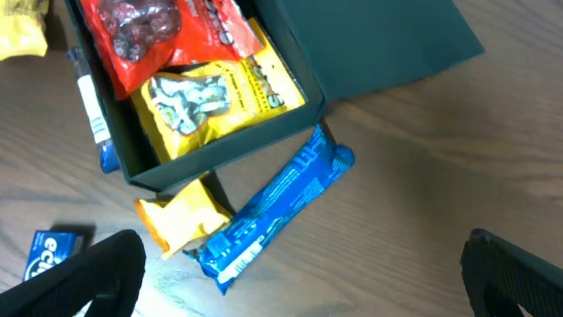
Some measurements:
Does the direction the gripper faces take it within 4 cm of the blue packet at (323, 161)? -> no
Suppose you drive the end effector forward by 44 cm. Would you still come up short of the blue packet at (323, 161)? -> no
The small yellow packet at (183, 219) within 12 cm of the fingers' ends? -> no
